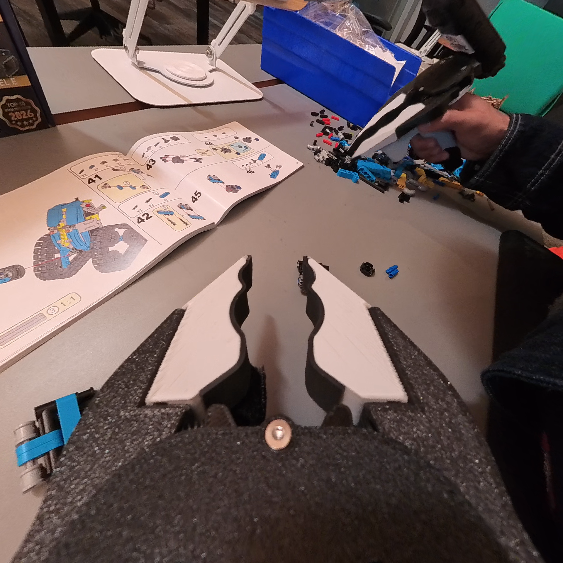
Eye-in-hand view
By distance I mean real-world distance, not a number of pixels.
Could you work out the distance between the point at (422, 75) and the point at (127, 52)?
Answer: I'd say 16.5 in.
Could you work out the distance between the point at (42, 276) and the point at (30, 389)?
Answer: I'd say 3.0 in.
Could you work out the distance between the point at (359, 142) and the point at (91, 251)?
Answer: I'd say 14.5 in.
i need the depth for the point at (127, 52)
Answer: It's 13.5 in away.
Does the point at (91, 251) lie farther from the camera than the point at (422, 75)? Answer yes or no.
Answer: No
